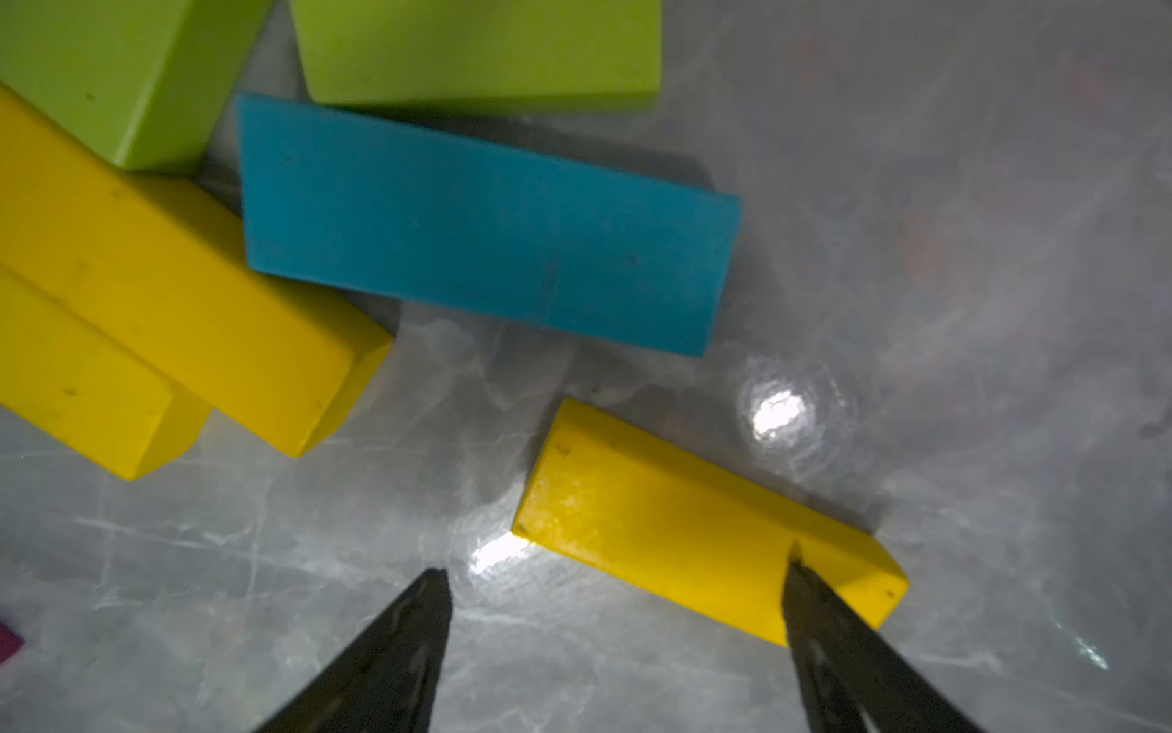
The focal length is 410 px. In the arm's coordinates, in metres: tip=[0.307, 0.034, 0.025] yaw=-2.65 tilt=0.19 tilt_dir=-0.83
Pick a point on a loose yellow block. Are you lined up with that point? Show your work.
Loose yellow block: pixel (698, 540)
Where the gripper would land: (602, 584)
Offset right in the image: about 0.022 m
Offset up in the image: about 0.012 m
Image right, in the arm's axes = (cos(yaw), sin(yaw)) = (cos(-2.65), sin(-2.65)) = (-0.882, -0.472)
Image up, in the arm's axes = (-sin(yaw), cos(yaw)) = (0.472, -0.882)
Move = offset right * image right + offset up * image up = 0.022 * (-0.882, -0.472) + 0.012 * (0.472, -0.882) = (-0.014, -0.021) m
Target = tip + move = (0.307, 0.034) + (-0.014, -0.021) = (0.293, 0.013) m
Length of the move = sqrt((-0.014)^2 + (-0.021)^2) = 0.025 m
Lined up (within 0.02 m)? 0.025 >= 0.02, so no
